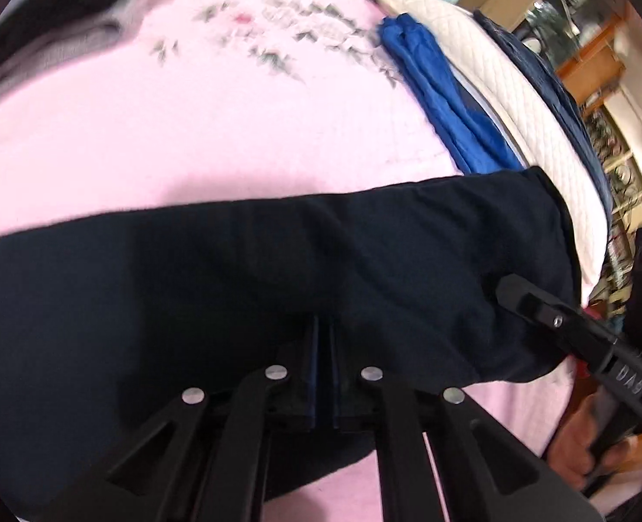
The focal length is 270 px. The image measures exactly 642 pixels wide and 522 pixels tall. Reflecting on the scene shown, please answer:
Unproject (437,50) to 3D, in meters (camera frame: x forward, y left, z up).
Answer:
(0.315, -0.199, 0.358)

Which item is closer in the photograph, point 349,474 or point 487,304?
point 349,474

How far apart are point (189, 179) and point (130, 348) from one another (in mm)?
100

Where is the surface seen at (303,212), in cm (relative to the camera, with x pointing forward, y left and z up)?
(13.8, 0.9, 2.6)

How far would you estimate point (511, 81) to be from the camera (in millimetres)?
301

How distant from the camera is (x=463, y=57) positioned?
31.0 cm

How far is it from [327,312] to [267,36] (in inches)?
11.12

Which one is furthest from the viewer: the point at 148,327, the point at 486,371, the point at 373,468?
the point at 486,371

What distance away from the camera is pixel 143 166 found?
129 mm

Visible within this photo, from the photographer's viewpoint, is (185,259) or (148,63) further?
(148,63)

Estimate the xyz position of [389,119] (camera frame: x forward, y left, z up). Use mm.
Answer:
(237, -70, 143)

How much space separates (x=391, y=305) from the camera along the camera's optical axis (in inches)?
5.35

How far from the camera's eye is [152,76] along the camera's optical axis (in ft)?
0.472

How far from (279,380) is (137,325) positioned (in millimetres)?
70

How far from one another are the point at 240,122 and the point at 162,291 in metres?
0.129

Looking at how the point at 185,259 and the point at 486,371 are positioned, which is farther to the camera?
the point at 486,371

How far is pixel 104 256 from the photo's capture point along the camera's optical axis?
0.092 m

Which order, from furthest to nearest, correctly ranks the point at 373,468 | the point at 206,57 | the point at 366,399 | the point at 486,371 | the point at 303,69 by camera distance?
the point at 303,69 → the point at 206,57 → the point at 486,371 → the point at 373,468 → the point at 366,399

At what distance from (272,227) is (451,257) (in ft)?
0.330

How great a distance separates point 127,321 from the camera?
0.299 feet

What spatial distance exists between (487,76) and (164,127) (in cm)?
48.3

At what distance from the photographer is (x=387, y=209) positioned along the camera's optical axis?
15.1 cm

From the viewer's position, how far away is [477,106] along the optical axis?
1.115 feet
